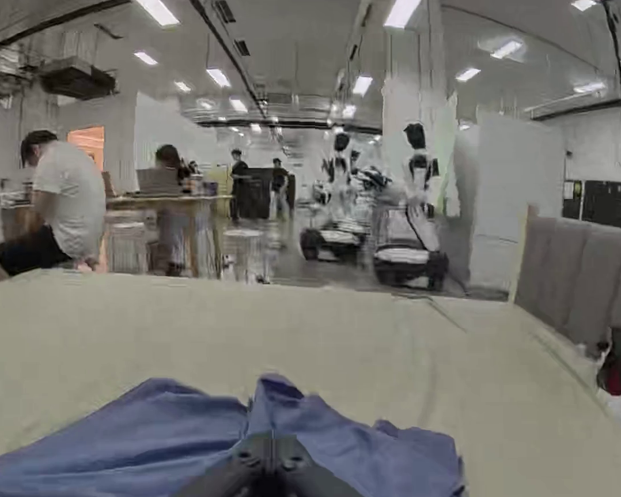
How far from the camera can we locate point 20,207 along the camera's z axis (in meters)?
1.790

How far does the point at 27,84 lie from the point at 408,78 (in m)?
7.872

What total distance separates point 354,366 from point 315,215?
3.504 metres

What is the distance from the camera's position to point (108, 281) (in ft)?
3.314

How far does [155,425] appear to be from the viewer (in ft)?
1.188

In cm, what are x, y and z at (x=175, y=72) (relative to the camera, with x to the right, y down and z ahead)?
(-309.4, -433.9, 679.6)

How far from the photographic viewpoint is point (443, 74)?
5.356 metres

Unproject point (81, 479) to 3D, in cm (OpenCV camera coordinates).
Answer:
(-25.5, 25.4, 24.1)

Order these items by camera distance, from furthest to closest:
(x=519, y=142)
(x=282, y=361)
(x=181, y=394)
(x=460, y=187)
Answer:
1. (x=460, y=187)
2. (x=519, y=142)
3. (x=282, y=361)
4. (x=181, y=394)

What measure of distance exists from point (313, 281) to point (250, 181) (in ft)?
17.212

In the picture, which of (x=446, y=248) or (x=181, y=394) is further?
(x=446, y=248)

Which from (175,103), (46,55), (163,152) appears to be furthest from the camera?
(175,103)

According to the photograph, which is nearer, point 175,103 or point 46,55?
point 46,55

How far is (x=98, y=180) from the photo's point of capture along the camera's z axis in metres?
1.557

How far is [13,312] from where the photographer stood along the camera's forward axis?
651 mm

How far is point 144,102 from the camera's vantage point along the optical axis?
20.920 ft

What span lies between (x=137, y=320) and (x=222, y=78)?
761.8cm

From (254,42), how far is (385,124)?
4056mm

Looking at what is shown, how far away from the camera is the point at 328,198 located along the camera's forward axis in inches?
153.62

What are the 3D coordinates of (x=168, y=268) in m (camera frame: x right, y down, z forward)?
(-1.097, 0.137, 2.380)

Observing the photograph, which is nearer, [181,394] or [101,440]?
[101,440]

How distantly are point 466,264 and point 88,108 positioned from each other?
8002 millimetres

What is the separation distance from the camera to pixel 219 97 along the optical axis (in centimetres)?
783.6
